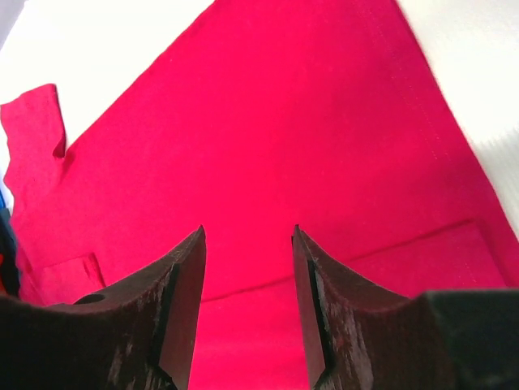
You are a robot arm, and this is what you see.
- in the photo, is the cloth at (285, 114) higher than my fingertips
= yes
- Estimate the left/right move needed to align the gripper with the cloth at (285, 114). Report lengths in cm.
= 2.7 right
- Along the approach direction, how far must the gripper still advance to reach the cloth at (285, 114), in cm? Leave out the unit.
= 13.6
